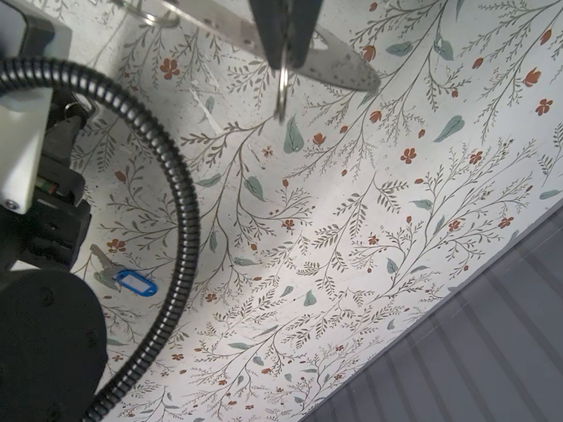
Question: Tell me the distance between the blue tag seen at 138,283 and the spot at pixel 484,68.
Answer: 15.9 inches.

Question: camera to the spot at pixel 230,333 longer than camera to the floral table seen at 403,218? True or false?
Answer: True.

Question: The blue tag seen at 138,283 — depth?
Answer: 14.9 inches.

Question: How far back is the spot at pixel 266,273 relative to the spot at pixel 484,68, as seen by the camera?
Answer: 3.9 inches.

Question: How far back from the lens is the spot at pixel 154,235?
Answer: 13.7 inches.

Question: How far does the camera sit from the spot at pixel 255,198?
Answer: 13.6 inches.

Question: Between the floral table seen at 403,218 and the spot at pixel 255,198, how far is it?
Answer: 7.1 inches.

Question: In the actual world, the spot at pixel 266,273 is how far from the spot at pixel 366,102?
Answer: 8.4 inches.

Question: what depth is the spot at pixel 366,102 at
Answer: 12.1 inches.

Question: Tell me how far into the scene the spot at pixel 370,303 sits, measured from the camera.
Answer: 19.0 inches.

